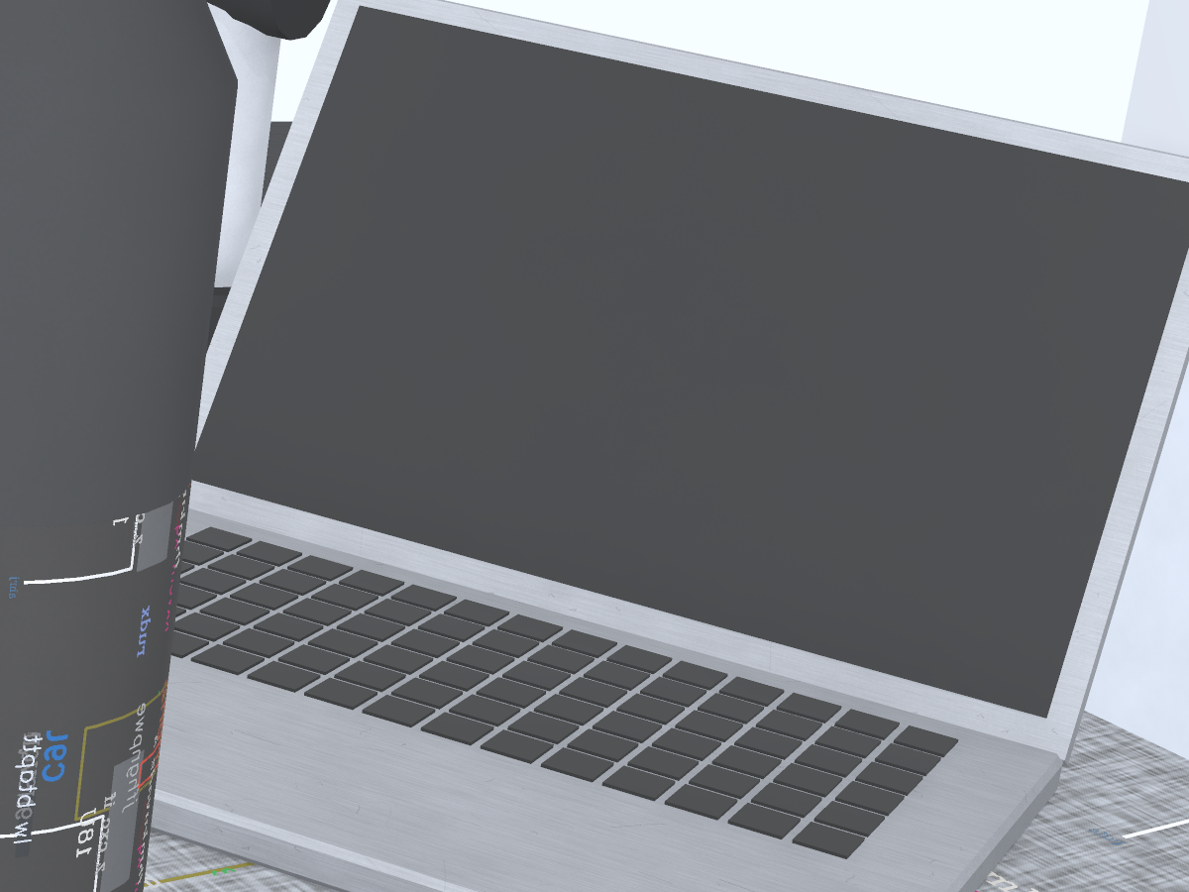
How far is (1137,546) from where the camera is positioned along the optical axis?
2.867 meters

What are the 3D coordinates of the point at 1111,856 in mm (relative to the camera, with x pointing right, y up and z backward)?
(151, -120, -878)

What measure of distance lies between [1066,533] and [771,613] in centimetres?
9.7

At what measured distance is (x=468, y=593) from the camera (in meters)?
0.981

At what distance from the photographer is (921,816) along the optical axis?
0.854m

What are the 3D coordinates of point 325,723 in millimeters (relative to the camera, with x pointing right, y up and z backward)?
(-77, -79, -854)

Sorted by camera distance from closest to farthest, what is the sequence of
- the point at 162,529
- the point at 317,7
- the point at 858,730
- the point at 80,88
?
the point at 80,88 < the point at 162,529 < the point at 858,730 < the point at 317,7

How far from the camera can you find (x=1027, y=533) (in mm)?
942

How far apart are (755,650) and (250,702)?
177 mm

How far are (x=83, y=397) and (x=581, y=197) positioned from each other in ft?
1.620

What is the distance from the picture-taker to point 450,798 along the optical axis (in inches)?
32.11

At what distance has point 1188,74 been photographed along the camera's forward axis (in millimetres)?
2870

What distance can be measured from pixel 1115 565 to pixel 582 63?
257mm

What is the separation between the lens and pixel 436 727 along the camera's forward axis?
861mm

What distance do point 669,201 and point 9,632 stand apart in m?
0.496

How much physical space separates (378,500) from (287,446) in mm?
39

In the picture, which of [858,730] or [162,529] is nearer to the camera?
[162,529]

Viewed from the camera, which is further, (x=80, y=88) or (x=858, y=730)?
(x=858, y=730)

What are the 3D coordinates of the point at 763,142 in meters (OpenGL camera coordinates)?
(0.057, 0.102, -1.005)

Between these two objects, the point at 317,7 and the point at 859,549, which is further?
the point at 317,7

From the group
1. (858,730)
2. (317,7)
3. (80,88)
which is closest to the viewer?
(80,88)

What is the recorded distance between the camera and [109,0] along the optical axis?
1.725ft

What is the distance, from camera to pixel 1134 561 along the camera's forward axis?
9.421ft
